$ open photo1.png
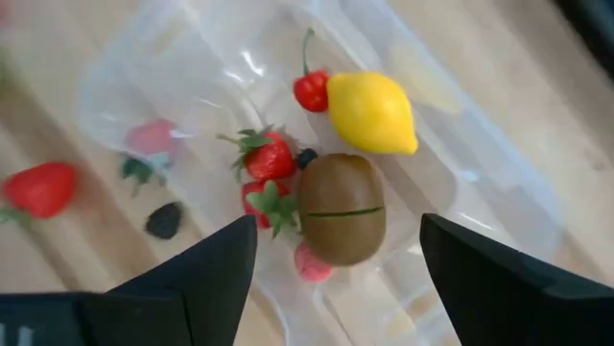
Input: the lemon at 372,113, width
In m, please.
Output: 0.047
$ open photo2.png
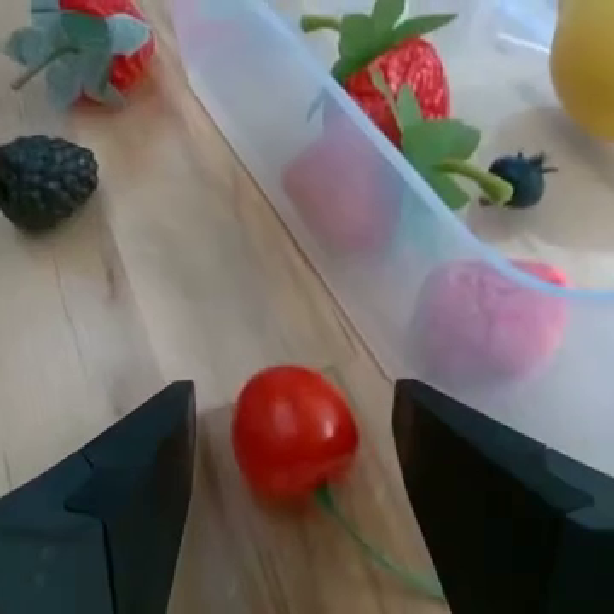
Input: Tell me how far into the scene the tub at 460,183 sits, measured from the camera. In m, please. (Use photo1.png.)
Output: 0.205
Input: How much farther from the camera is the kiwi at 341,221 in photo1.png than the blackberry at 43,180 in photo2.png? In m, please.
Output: 0.029
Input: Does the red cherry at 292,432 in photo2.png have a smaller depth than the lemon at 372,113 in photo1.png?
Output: Yes
